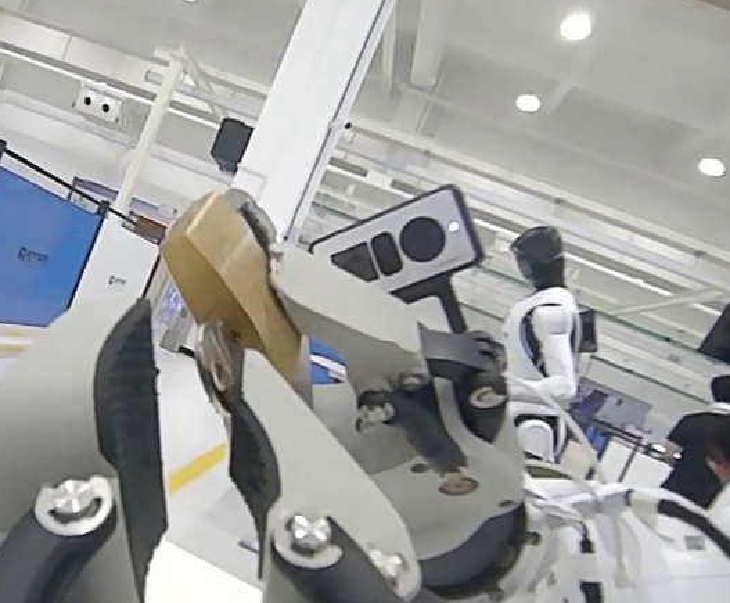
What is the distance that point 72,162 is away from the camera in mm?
7882

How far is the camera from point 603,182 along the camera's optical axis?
930.9cm

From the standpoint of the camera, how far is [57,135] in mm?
7887

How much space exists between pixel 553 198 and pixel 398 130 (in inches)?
84.89

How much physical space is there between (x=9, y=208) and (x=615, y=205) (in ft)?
25.664

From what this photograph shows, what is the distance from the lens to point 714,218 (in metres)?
9.356

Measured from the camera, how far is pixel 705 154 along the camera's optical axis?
923.2cm

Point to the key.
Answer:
(214, 350)

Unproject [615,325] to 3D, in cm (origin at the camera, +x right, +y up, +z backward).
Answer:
(315.4, -32.4, -920.3)

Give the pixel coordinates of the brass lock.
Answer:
(226, 282)

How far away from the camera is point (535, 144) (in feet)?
30.364

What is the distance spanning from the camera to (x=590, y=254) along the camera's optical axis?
9.259 meters

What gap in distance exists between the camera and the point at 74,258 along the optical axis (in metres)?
4.335

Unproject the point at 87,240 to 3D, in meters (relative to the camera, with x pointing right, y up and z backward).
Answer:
(-1.913, 0.444, -4.411)
